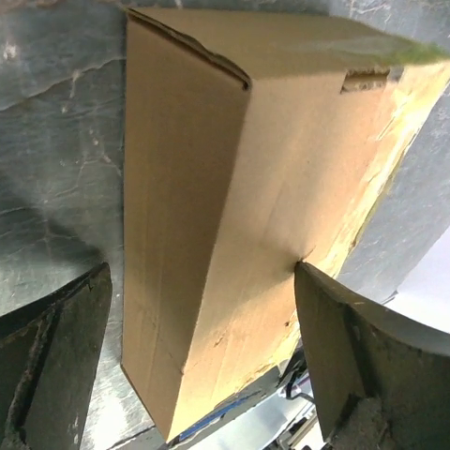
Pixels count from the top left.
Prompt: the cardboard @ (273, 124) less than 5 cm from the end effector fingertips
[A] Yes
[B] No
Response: [B] No

